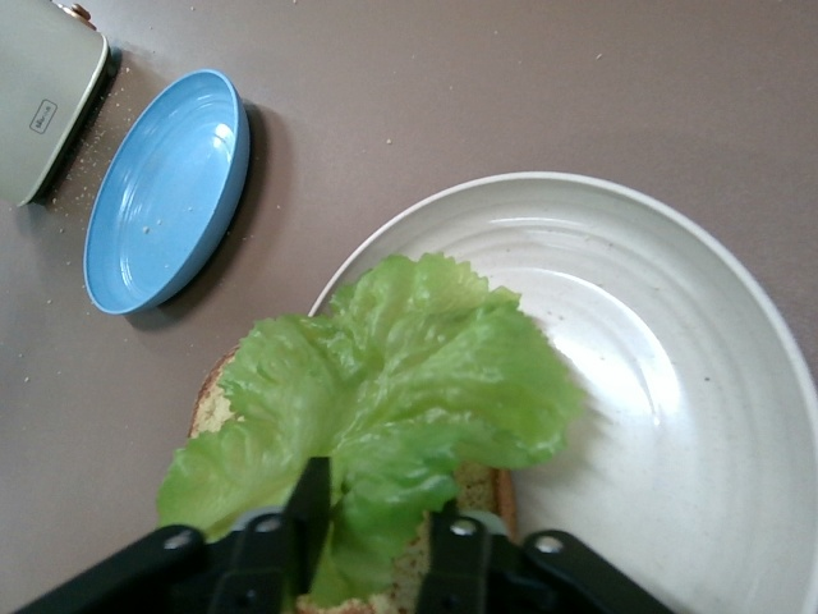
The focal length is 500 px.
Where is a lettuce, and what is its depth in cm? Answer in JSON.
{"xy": [410, 372], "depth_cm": 14.4}
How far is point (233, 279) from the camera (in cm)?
32.7
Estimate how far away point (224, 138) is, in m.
0.372
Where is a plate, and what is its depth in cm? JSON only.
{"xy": [716, 383], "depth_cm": 15.1}
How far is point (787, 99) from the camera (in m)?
0.170
